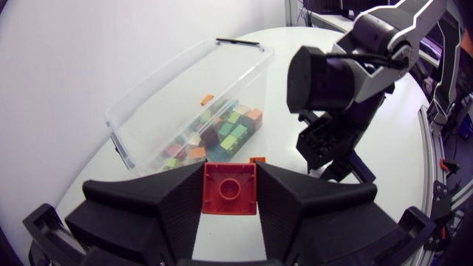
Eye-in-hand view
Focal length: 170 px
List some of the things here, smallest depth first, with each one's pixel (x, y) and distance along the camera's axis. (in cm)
green block: [206, 115], 19.0 cm
green block: [173, 162], 19.7 cm
green block: [219, 103], 20.0 cm
orange block: [197, 153], 23.3 cm
dark red block: [210, 137], 23.8 cm
green block: [225, 129], 26.3 cm
green block: [234, 117], 26.8 cm
green block: [230, 141], 29.6 cm
green block: [240, 131], 31.3 cm
orange block: [255, 114], 32.9 cm
clear plastic bin: [207, 101], 39.0 cm

